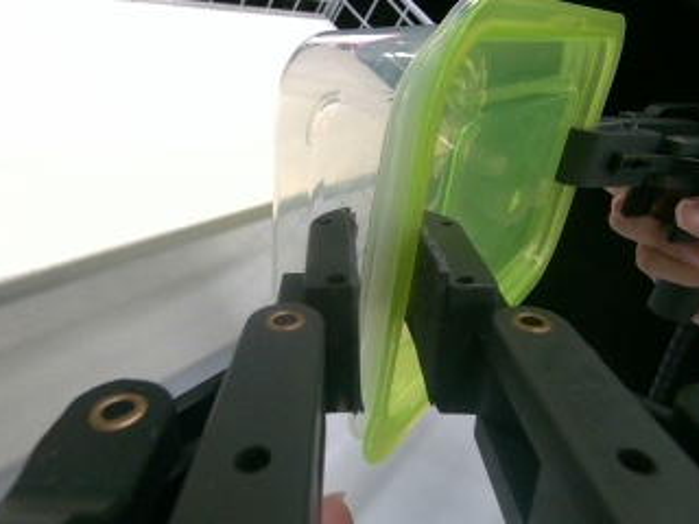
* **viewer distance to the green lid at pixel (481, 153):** 7.1 inches
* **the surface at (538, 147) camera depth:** 7.4 inches
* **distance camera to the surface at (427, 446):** 17.2 inches
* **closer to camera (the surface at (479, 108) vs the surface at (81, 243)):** The surface at (479, 108)
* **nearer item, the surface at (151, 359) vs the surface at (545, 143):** The surface at (545, 143)
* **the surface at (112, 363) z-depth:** 12.9 inches
